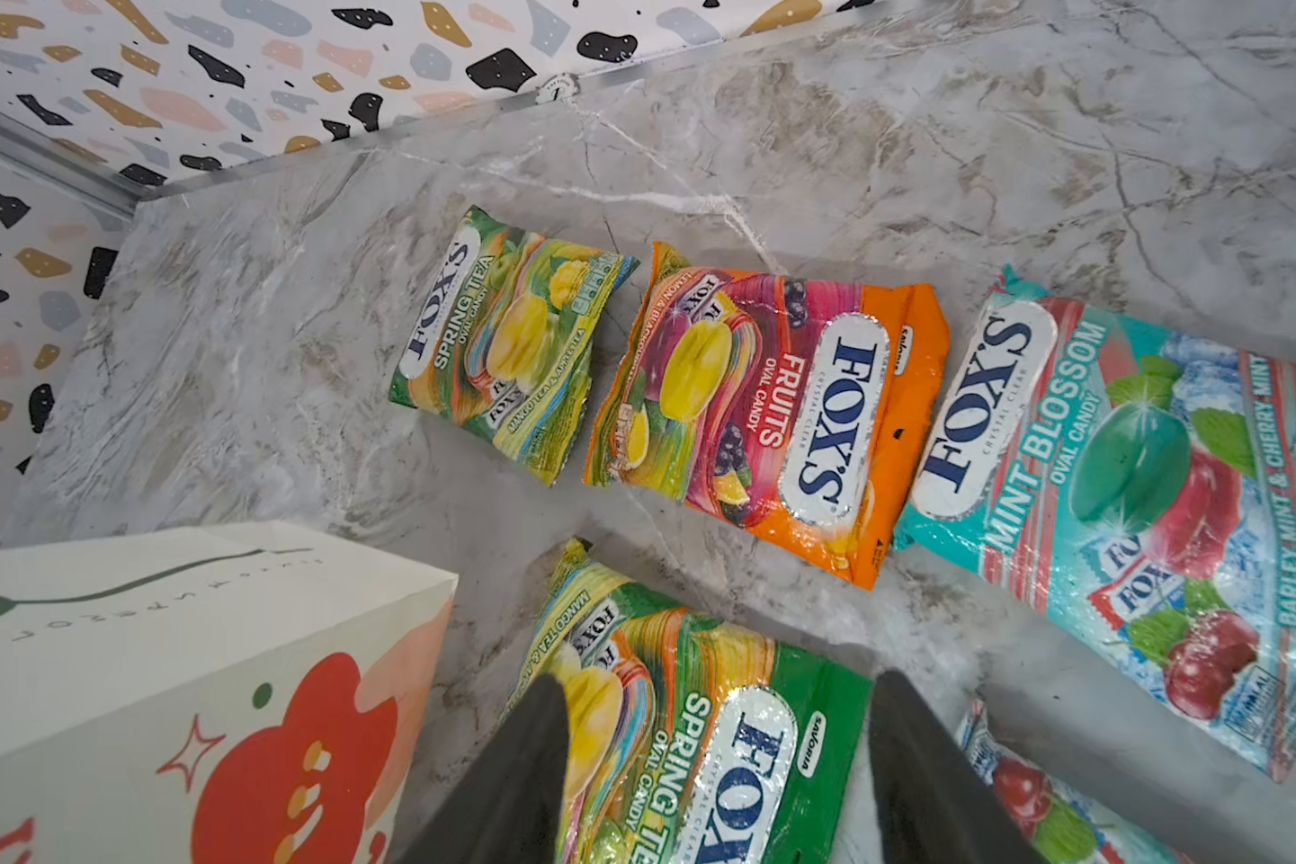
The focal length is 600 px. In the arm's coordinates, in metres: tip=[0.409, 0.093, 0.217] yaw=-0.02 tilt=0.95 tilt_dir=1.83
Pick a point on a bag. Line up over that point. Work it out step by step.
Bag: pixel (764, 414)
Where the gripper would land: (878, 670)
Gap right in the picture ≈ -0.038 m
Gap up in the picture ≈ 0.105 m
Picture right, in the arm's axes = (cos(yaw), sin(yaw)) = (cos(-0.02), sin(-0.02)) = (1.000, -0.020)
Picture up, in the arm's axes = (-sin(yaw), cos(yaw)) = (0.020, 1.000)
Move = gap right × picture right + gap up × picture up = -0.038 × (1.000, -0.020) + 0.105 × (0.020, 1.000) = (-0.036, 0.106) m
Goal = tip + move = (0.409, 0.093) + (-0.036, 0.106) = (0.373, 0.199) m
Distance to move = √((-0.036)² + 0.106²) = 0.112 m
Already lined up (within 0.02 m)? 0.112 ≥ 0.02, so no
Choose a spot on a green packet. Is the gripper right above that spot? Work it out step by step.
Green packet: pixel (716, 725)
Where the gripper would land: (878, 670)
Gap right in the picture ≈ -0.069 m
Gap up in the picture ≈ -0.019 m
Picture right, in the arm's axes = (cos(yaw), sin(yaw)) = (cos(-0.02), sin(-0.02)) = (1.000, -0.020)
Picture up, in the arm's axes = (-sin(yaw), cos(yaw)) = (0.020, 1.000)
Move = gap right × picture right + gap up × picture up = -0.069 × (1.000, -0.020) + (-0.019) × (0.020, 1.000) = (-0.069, -0.018) m
Goal = tip + move = (0.409, 0.093) + (-0.069, -0.018) = (0.340, 0.075) m
Distance to move = √((-0.069)² + (-0.018)²) = 0.071 m
Lined up (within 0.02 m)? 0.071 ≥ 0.02, so no
